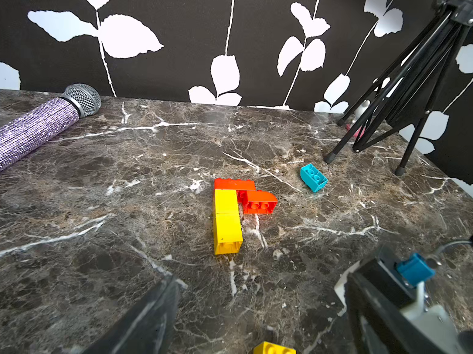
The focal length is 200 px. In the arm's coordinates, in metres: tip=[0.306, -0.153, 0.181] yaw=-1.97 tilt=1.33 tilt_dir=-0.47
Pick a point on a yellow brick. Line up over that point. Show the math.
Yellow brick: at (228, 238)
Where the gripper would land: (214, 352)
Gap right in the picture ≈ -0.003 m
Gap up in the picture ≈ 0.097 m
Picture right, in the arm's axes = (cos(yaw), sin(yaw)) = (cos(-1.97), sin(-1.97)) = (-0.389, -0.921)
Picture up, in the arm's axes = (-sin(yaw), cos(yaw)) = (0.921, -0.389)
Move = gap right * picture right + gap up * picture up = -0.003 * (-0.389, -0.921) + 0.097 * (0.921, -0.389) = (0.091, -0.035) m
Target = tip + move = (0.306, -0.153) + (0.091, -0.035) = (0.397, -0.188) m
Length of the move = sqrt(0.091^2 + (-0.035)^2) = 0.097 m
Lined up before the move (within 0.02 m)? 0.097 >= 0.02, so no
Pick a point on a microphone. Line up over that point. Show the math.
Microphone: at (27, 129)
Where the gripper would land: (214, 352)
Gap right in the picture ≈ -0.287 m
Gap up in the picture ≈ 0.200 m
Picture right, in the arm's axes = (cos(yaw), sin(yaw)) = (cos(-1.97), sin(-1.97)) = (-0.389, -0.921)
Picture up, in the arm's axes = (-sin(yaw), cos(yaw)) = (0.921, -0.389)
Move = gap right * picture right + gap up * picture up = -0.287 * (-0.389, -0.921) + 0.200 * (0.921, -0.389) = (0.296, 0.187) m
Target = tip + move = (0.306, -0.153) + (0.296, 0.187) = (0.602, 0.034) m
Length of the move = sqrt(0.296^2 + 0.187^2) = 0.350 m
Lined up before the move (within 0.02 m)? 0.350 >= 0.02, so no
